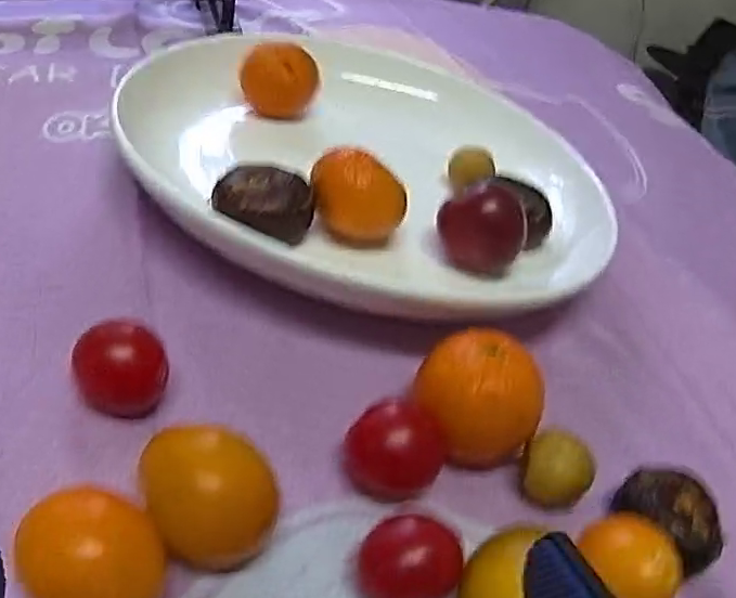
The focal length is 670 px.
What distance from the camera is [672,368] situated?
301 millimetres

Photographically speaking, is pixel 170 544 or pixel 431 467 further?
pixel 431 467

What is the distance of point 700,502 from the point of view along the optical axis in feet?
0.682

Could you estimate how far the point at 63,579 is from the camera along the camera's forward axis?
131mm

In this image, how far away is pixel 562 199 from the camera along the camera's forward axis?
0.359 meters

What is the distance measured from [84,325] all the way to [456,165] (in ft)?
0.678

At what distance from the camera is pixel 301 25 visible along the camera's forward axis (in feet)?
1.603

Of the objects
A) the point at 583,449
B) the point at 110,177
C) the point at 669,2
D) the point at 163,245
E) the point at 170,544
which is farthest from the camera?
the point at 669,2

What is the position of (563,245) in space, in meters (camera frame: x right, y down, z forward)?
(0.099, -0.028, 0.328)

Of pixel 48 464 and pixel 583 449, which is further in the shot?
pixel 583 449

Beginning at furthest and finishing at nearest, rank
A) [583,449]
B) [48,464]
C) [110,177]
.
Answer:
[110,177] > [583,449] > [48,464]

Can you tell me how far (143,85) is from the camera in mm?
315

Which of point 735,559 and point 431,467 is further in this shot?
point 735,559

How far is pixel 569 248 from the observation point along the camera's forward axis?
323 millimetres

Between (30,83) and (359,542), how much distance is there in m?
0.313

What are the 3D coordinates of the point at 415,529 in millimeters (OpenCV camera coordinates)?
(14, 62, 174)

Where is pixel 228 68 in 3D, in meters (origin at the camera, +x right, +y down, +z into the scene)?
(-0.078, -0.137, 0.371)

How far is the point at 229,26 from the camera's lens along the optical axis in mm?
425

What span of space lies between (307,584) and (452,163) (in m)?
0.235

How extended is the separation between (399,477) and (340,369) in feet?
0.189

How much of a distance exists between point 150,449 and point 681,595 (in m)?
0.190

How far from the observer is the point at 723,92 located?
1.064 m

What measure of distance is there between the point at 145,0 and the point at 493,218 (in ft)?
1.167
